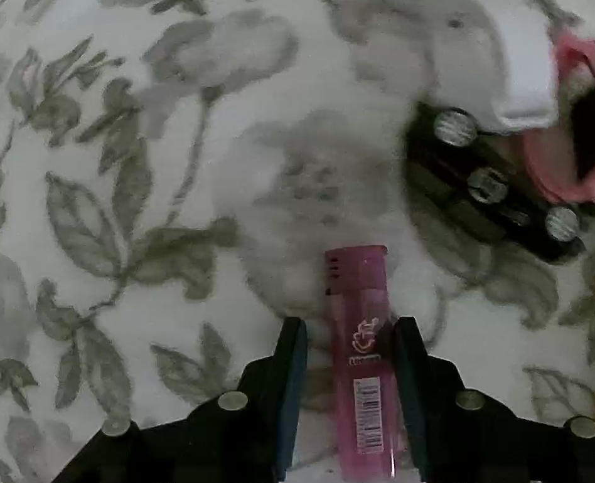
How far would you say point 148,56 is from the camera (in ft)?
0.487

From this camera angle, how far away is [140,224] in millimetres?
137

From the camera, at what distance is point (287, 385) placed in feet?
0.296

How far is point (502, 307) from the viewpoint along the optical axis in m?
0.122

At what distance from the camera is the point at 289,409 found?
0.289ft

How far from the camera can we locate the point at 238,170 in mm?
137

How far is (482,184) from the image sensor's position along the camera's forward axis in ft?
0.332

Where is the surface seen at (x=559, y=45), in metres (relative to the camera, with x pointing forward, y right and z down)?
(0.105, 0.095, -0.073)

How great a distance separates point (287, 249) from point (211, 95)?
6.9 cm

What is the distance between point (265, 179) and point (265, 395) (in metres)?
0.076

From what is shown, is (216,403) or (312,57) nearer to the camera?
(216,403)

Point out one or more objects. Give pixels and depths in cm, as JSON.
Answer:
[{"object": "white strap", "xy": [511, 63], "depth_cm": 8.6}, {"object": "pink lighter", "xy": [363, 358], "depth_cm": 11.6}, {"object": "pink watch", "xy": [592, 138], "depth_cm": 11.4}, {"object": "black toy car", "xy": [492, 189], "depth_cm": 10.0}]

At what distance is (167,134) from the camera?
0.465ft

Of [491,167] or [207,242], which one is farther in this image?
[207,242]

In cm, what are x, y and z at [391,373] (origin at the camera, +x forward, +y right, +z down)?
(11.4, 2.9, 4.2)

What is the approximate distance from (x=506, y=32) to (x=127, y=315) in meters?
0.157

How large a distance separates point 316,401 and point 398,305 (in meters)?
0.043
